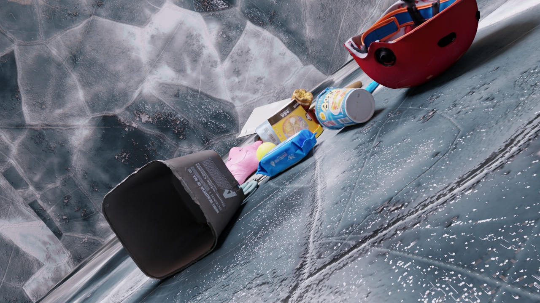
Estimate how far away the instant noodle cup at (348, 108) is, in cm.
82.2
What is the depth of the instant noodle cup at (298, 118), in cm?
103.8
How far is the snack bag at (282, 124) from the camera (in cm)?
119.6
